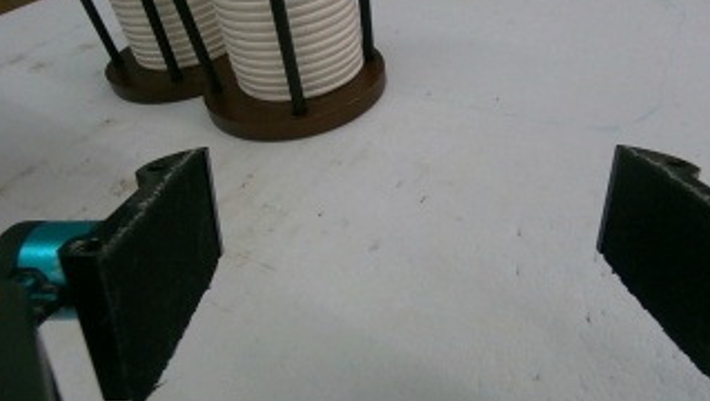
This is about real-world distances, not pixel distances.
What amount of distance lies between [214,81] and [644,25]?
0.867 feet

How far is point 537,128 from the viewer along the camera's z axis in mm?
231

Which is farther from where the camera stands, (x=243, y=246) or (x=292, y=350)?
(x=243, y=246)

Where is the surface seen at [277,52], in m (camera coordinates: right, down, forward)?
(-0.039, -0.074, 0.244)

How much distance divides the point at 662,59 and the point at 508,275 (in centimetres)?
18.1

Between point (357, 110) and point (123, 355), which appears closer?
point (123, 355)

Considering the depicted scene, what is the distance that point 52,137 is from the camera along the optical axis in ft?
0.972

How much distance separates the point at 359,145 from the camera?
0.794 feet

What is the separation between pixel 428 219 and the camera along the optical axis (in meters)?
0.197

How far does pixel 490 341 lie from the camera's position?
0.152 metres

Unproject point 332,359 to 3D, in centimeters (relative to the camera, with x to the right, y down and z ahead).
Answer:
(-0.7, 5.1, 15.6)

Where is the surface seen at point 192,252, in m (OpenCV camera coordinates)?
(-0.031, 0.010, 0.094)

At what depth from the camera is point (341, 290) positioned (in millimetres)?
177

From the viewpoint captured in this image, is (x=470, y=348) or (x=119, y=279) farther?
(x=470, y=348)

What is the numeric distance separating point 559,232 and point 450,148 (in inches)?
2.73

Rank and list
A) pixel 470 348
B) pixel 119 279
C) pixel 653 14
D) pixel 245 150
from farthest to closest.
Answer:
pixel 653 14 > pixel 245 150 > pixel 470 348 > pixel 119 279

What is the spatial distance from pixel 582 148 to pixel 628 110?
41 millimetres

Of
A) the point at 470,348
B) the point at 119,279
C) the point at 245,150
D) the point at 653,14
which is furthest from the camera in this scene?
the point at 653,14

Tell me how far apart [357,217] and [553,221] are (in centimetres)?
7.8

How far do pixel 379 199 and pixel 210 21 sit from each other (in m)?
0.179

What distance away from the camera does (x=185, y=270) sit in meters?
0.091

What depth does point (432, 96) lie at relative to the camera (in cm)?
26.6

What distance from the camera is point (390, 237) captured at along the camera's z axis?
0.192 meters
